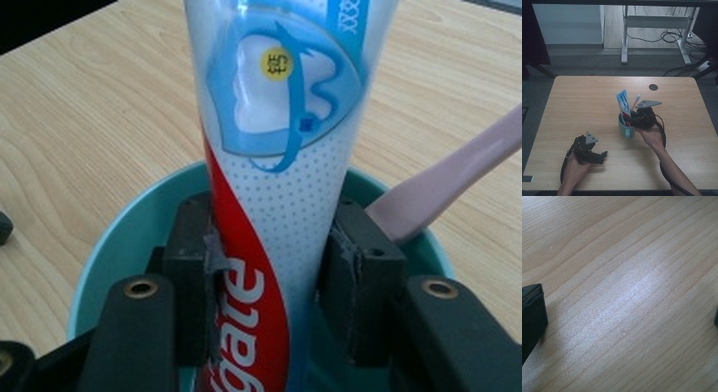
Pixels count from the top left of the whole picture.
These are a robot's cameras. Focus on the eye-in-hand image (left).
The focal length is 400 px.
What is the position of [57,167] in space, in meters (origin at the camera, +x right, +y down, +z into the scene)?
(-0.140, -0.020, 0.264)

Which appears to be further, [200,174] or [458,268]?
[458,268]

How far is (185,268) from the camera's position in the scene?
0.230ft

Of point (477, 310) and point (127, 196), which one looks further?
point (127, 196)

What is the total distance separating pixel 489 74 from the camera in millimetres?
297

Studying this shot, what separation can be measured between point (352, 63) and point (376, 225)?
34 mm

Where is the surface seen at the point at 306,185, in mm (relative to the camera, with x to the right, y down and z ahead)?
(8, -2, 73)

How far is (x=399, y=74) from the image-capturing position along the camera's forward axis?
30.5 centimetres

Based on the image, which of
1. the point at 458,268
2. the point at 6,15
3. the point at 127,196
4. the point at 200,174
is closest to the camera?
the point at 200,174

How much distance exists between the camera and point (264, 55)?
0.065 meters

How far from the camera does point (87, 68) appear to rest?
34.2 centimetres

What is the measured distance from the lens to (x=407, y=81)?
0.981 feet

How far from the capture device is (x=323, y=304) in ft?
0.288

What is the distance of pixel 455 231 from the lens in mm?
215

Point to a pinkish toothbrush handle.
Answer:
(502, 137)

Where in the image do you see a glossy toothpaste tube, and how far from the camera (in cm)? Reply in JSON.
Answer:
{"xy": [273, 166], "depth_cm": 7.1}

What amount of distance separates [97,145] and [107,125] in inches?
0.87

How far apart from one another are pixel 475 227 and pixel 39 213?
0.826ft

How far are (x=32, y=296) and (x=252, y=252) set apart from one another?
181 mm
